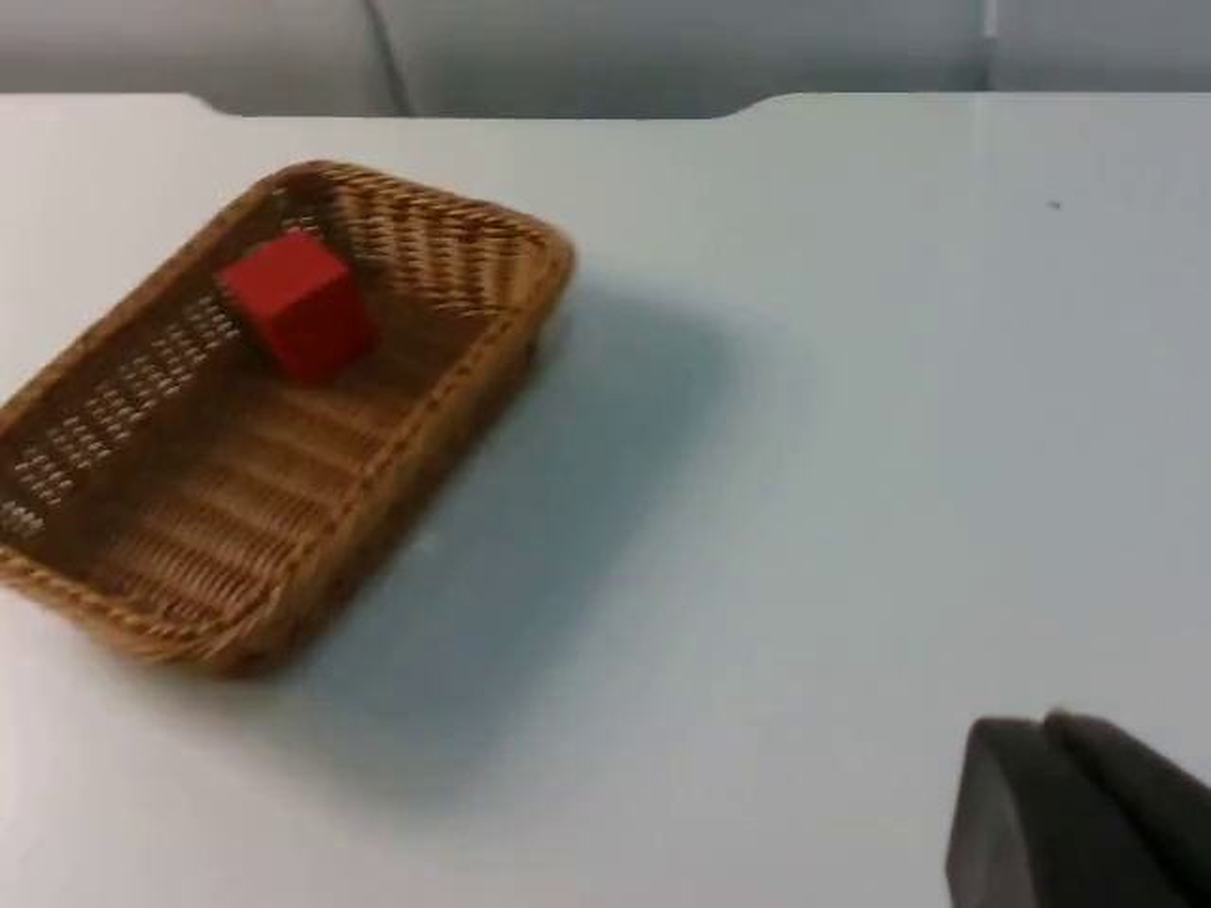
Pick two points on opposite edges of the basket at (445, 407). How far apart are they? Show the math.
Actual size ≈ 28.5 cm
Opposite edges: (68, 618), (456, 195)
Size in the image = sqrt((456 - 68)^2 + (618 - 195)^2) = 574 px
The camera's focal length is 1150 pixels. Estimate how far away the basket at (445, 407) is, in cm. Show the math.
Depth = focal length * actual size / size in the image = 1150 * 28.5 / 574 = 57.1 cm
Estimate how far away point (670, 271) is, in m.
0.664
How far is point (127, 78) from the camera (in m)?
0.850
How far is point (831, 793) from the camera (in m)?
0.448
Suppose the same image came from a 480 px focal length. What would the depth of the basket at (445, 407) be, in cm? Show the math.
Depth = focal length * actual size / size in the image = 480 * 28.5 / 574 = 23.8 cm
